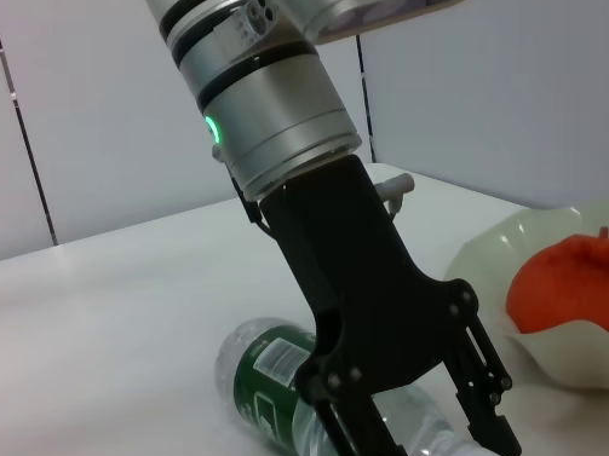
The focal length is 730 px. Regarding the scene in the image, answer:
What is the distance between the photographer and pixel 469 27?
711 mm

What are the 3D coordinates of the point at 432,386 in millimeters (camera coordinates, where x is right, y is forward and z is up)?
(76, 434, -94)

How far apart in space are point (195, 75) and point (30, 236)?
618mm

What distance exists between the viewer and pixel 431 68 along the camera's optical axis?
786 millimetres

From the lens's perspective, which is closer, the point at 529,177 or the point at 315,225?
the point at 315,225

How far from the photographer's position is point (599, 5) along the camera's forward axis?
22.19 inches

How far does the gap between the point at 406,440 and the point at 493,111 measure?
0.481 m

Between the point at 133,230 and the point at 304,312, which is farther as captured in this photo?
the point at 133,230

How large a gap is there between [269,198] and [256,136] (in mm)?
24

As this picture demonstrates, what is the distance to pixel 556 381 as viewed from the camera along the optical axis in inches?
16.55

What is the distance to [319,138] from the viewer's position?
0.274m

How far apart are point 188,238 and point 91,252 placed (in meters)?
0.102

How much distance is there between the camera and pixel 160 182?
87.3 cm

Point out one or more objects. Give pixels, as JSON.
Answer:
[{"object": "bottle", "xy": [293, 392]}]

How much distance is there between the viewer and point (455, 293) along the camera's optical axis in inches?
11.26

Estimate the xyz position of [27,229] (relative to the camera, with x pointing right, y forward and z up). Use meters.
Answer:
(-0.309, 0.835, -0.001)

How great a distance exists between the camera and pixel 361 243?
272 millimetres
